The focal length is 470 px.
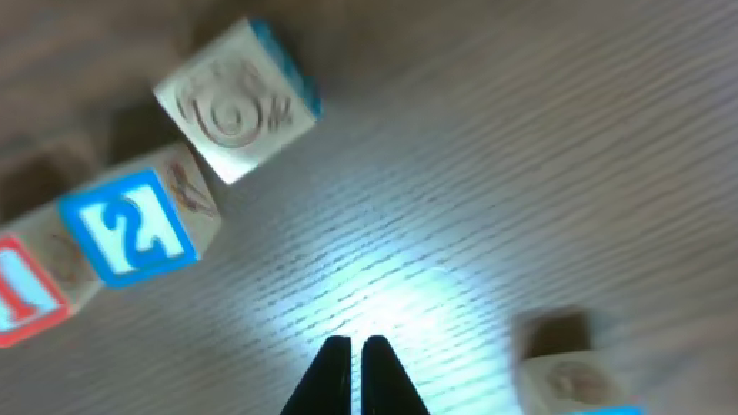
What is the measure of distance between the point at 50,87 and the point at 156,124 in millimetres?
33

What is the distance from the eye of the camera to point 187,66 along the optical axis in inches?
4.46

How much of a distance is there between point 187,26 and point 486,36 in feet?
0.294

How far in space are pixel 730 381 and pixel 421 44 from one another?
0.614 ft

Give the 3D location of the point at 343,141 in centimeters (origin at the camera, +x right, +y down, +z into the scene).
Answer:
(-0.8, -2.1, 14.9)

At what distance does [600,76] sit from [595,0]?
23mm

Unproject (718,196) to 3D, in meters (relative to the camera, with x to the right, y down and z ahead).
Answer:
(0.122, -0.004, 0.164)

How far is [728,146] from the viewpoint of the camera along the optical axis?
0.517 ft

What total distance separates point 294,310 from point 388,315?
3.5 centimetres

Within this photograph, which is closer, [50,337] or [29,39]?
[29,39]

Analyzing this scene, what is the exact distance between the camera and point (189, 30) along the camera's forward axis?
134 millimetres

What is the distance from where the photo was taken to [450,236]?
164mm

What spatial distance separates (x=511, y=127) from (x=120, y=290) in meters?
0.147

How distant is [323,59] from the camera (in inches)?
5.50

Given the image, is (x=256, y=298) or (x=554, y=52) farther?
(x=256, y=298)

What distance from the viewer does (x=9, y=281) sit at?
0.418 feet

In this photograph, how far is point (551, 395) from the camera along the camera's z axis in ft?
0.549

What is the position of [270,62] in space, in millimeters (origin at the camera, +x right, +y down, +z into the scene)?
(-24, -36, 112)

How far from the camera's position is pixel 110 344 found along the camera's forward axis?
0.565 ft

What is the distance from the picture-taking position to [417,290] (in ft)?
0.561

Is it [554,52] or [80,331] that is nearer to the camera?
[554,52]
